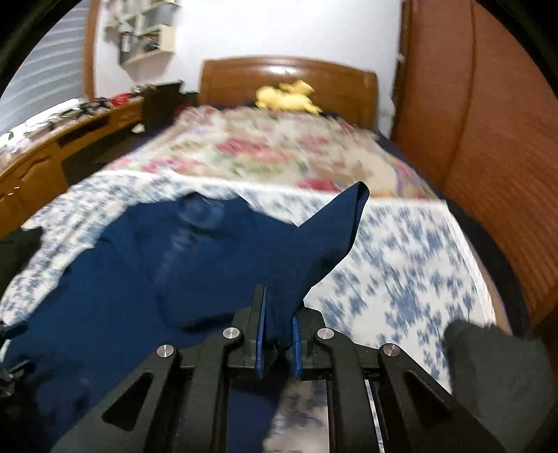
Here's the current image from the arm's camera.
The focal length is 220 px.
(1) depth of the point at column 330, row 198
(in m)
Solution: 0.507 m
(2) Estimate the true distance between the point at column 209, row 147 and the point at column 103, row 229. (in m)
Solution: 0.565 m
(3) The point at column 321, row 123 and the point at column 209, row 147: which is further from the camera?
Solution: the point at column 321, row 123
